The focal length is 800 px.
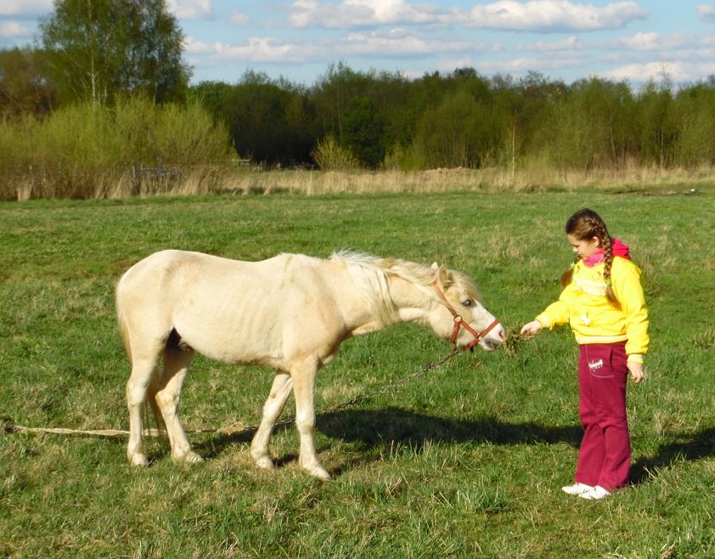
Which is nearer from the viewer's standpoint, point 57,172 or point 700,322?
point 700,322

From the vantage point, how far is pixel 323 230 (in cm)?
1923

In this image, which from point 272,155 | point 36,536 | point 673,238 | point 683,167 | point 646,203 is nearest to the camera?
point 36,536

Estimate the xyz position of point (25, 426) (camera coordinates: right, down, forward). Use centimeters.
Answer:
(-295, 130, 715)

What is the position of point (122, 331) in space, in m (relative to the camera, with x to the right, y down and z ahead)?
(-1.93, 0.43, 6.59)

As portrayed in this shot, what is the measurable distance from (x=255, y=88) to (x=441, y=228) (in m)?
56.9

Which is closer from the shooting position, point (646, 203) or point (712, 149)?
point (646, 203)

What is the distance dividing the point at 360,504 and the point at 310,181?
3077 cm

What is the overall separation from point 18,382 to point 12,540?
3773mm

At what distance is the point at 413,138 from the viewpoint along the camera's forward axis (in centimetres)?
5897

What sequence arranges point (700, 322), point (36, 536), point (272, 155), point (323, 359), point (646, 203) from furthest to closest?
point (272, 155)
point (646, 203)
point (700, 322)
point (323, 359)
point (36, 536)

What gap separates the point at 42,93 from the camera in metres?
55.4

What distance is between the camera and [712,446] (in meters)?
6.77

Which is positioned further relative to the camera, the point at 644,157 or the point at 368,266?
the point at 644,157

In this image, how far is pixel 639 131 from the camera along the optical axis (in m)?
47.1

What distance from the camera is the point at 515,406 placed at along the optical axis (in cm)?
790

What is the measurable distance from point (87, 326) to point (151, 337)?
4.93 meters

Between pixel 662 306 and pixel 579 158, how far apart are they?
33.2m

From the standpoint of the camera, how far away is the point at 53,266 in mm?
14867

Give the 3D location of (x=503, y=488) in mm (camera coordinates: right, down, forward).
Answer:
(1052, 1503, 5770)

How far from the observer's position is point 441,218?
22625 mm

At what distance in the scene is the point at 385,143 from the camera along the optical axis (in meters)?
63.7

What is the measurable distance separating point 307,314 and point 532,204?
76.6 feet
